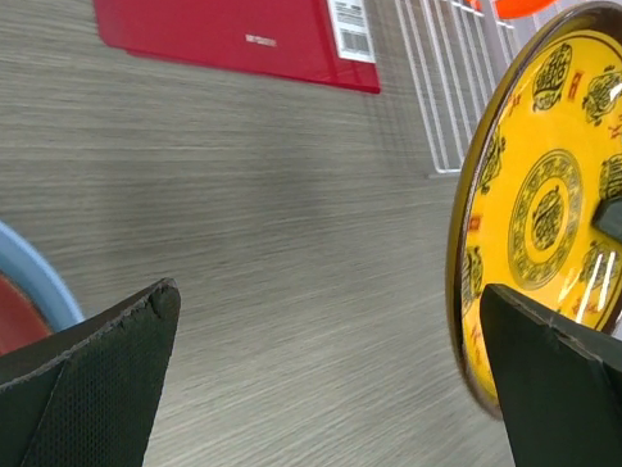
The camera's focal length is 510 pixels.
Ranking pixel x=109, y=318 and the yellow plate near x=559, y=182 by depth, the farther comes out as the yellow plate near x=559, y=182.
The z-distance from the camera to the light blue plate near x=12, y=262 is 214 mm.
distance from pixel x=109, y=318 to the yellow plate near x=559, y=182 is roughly 164 mm
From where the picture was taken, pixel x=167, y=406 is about 268 mm away.
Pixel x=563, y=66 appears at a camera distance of 164 mm.
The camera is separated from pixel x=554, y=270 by 199 mm.
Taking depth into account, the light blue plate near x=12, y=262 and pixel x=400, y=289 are 285 mm apart.
